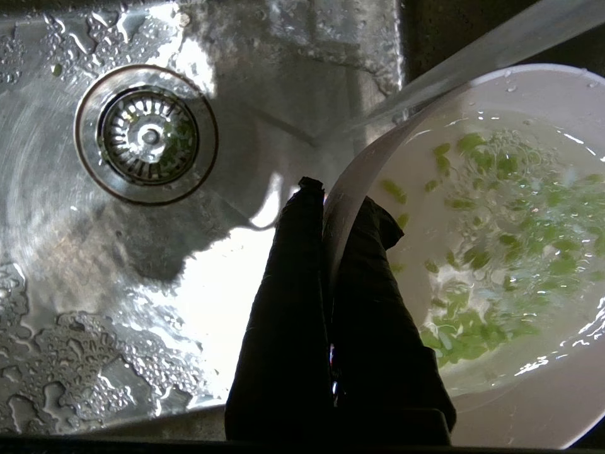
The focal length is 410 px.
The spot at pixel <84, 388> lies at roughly 0.384 meters from the camera.
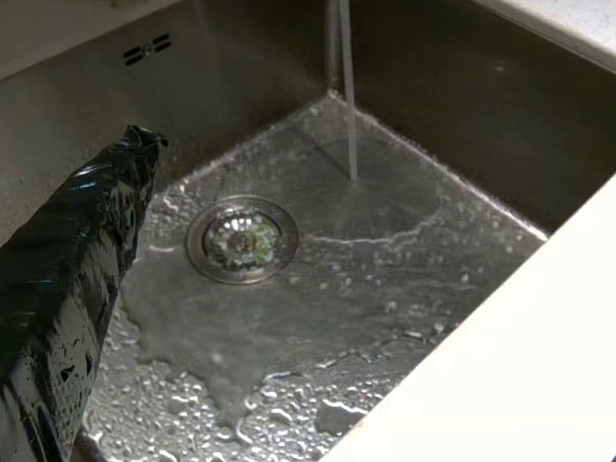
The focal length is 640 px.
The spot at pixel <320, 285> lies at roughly 0.652 meters from the camera.
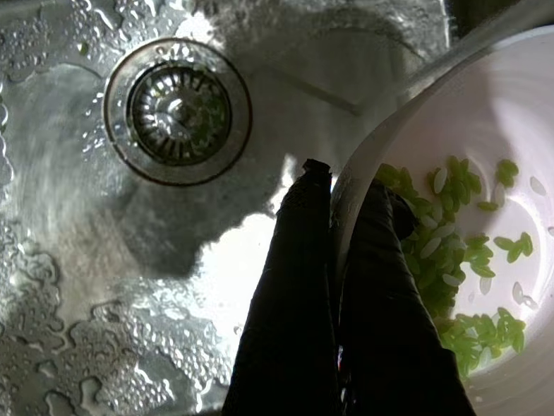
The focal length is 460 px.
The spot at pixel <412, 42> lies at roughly 0.380 meters from the camera.
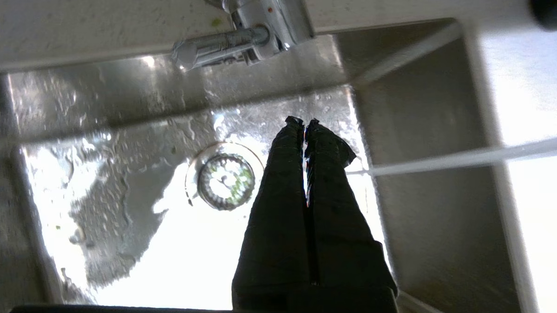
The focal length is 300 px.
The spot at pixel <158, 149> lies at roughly 0.411 meters from the camera.
